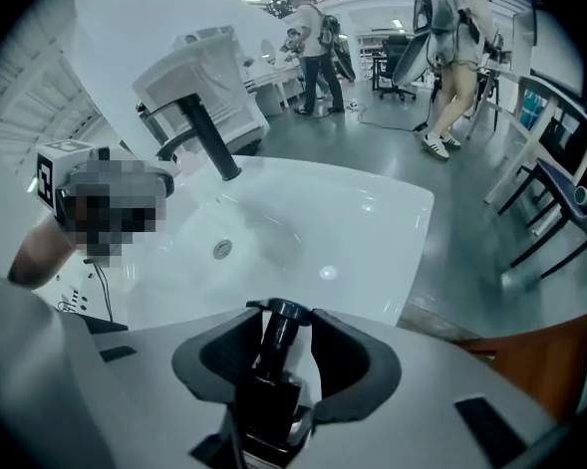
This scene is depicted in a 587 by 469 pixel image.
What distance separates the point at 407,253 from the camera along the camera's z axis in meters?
0.126

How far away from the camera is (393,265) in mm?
125

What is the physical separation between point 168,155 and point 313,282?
0.971 feet

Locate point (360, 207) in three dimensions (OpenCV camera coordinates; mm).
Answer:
(78, -32, 168)

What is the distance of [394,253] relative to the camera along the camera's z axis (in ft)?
0.428

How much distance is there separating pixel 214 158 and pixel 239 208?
0.405ft

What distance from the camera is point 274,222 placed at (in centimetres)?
20.5

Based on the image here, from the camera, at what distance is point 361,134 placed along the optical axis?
1246 millimetres

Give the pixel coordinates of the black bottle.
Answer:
(267, 390)

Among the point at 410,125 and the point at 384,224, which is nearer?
the point at 384,224

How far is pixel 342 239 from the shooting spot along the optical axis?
0.157 metres

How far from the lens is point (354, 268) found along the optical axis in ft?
0.448

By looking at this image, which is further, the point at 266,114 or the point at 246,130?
the point at 266,114

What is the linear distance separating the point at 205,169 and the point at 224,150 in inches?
7.51

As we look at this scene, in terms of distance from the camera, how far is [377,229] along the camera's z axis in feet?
0.488

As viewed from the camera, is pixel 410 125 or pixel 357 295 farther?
pixel 410 125

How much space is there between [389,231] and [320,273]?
0.084 meters

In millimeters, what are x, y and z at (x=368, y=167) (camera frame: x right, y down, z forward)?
(534, -475, 970)
